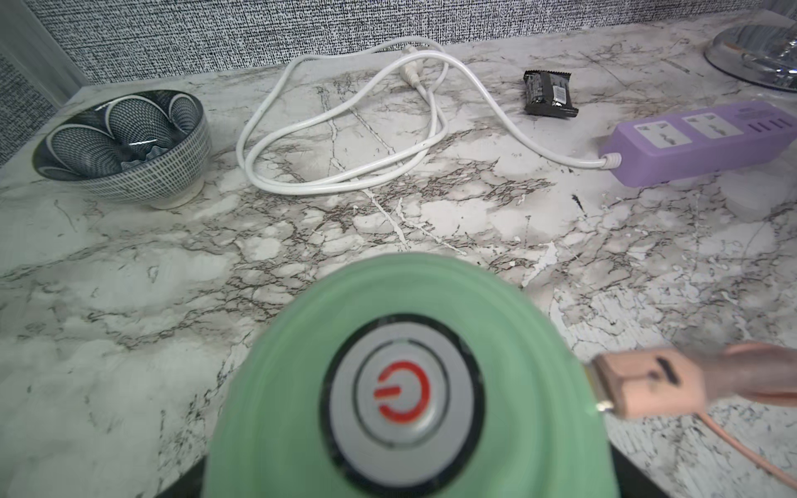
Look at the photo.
end effector tip to the purple power strip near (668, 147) distance	0.283 m
